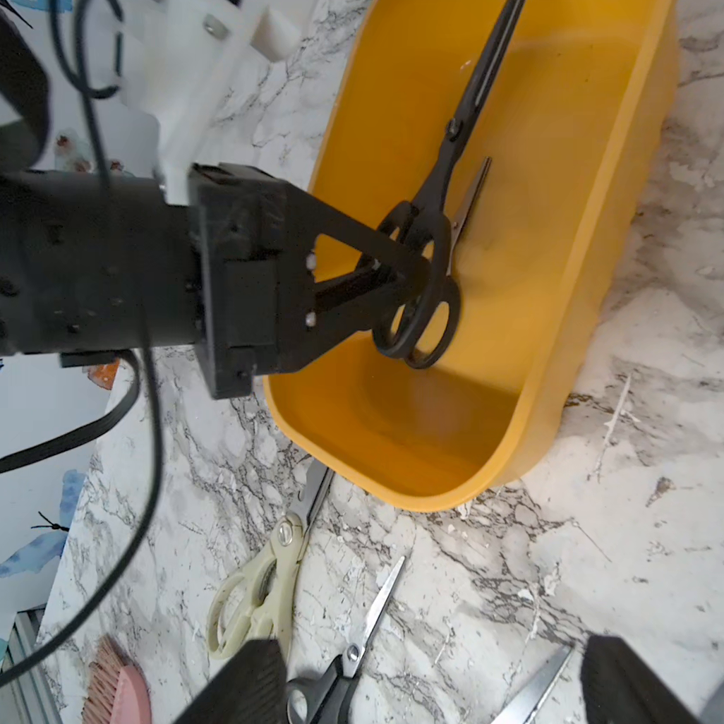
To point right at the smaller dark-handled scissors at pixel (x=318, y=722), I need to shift 5.9 cm left and 19.1 cm down.
